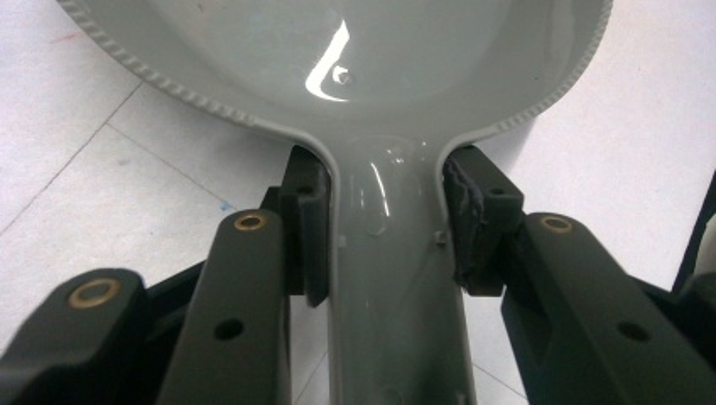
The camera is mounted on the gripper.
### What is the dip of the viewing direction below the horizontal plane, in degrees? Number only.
75

